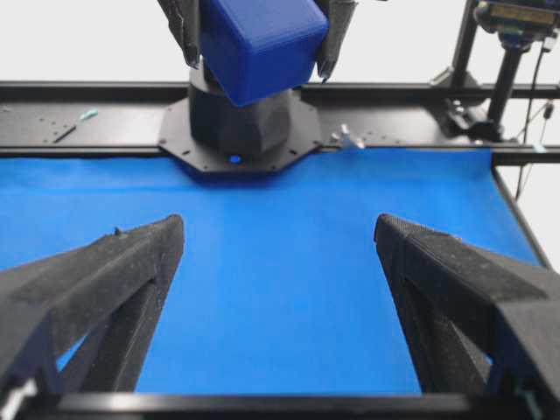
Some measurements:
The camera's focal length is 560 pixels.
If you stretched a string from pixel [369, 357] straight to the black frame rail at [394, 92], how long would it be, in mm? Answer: About 448 mm.
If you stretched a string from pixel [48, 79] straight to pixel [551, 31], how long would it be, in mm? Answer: About 656 mm.
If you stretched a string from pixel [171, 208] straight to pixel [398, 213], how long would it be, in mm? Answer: About 251 mm.
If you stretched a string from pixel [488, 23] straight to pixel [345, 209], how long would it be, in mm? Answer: About 249 mm.
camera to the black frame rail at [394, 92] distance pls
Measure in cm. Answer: About 80.3 cm.
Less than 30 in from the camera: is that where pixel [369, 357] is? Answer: Yes.
